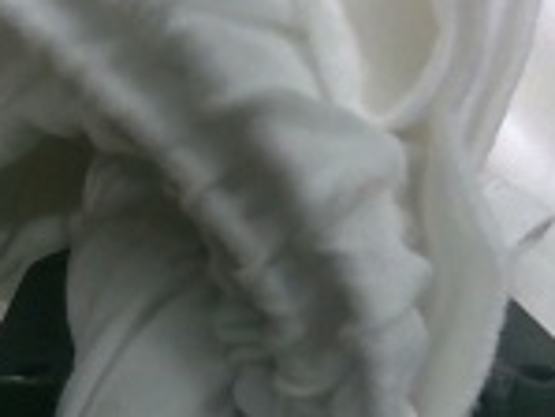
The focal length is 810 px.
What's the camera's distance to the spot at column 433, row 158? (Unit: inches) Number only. 2.8
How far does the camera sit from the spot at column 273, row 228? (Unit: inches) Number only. 2.6
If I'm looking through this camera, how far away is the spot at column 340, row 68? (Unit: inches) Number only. 2.7
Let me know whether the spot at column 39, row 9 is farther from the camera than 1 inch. Yes.
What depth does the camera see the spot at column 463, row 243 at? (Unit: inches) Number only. 2.8
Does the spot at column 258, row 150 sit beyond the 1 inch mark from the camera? Yes.
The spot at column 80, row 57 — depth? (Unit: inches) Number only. 2.6
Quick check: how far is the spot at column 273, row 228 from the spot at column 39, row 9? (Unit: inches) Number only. 1.0
